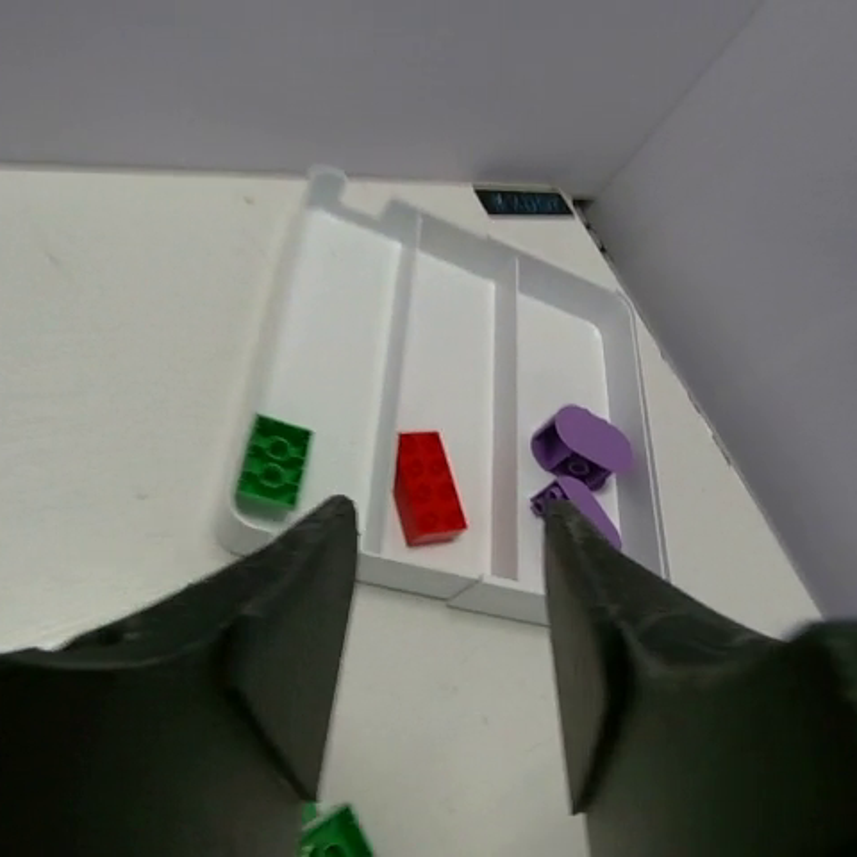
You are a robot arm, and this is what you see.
Was the camera aimed too far left to have the purple brick at column 577, row 445 centred?
Options: no | yes
Answer: yes
Suppose the picture is mirrored top-to-bottom. Is the purple brick at column 577, row 445 then to the left or right of the studded red block at column 425, row 491?
Options: left | right
Answer: right
